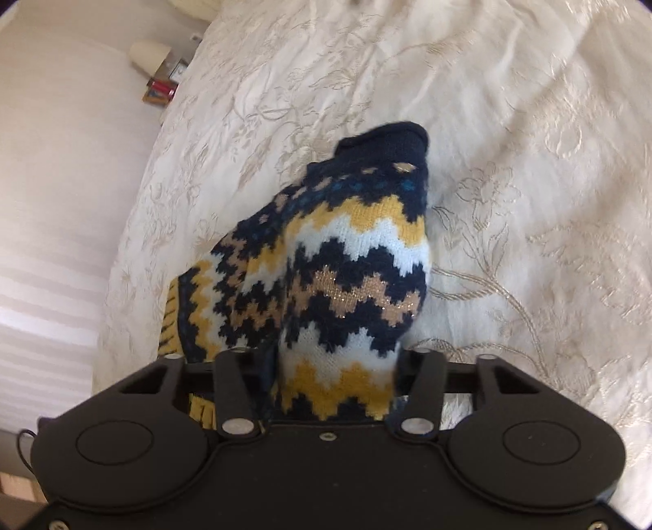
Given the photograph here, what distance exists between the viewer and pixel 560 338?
88mm

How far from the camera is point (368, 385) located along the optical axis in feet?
0.315

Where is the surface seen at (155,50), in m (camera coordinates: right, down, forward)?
(-0.959, -1.185, 1.138)

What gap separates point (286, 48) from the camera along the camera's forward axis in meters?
0.333

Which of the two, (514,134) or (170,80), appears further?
(170,80)

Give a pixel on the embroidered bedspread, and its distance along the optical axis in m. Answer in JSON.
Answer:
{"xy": [509, 204], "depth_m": 0.122}

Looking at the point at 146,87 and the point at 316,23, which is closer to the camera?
the point at 316,23

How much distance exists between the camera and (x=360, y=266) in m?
0.101

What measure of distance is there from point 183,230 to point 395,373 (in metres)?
0.353

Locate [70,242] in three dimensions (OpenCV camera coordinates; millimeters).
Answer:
(-1183, -110, 1009)

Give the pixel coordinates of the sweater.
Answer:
(346, 261)

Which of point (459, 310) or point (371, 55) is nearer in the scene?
point (459, 310)

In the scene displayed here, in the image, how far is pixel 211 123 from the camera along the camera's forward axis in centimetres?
41.8

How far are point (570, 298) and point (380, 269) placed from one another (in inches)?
3.11

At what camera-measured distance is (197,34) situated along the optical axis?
1.198 meters

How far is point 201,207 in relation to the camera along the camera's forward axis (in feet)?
1.107

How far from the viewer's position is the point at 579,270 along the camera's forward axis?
0.091 meters

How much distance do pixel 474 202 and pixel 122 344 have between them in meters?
0.561

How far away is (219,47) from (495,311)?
87.5 centimetres
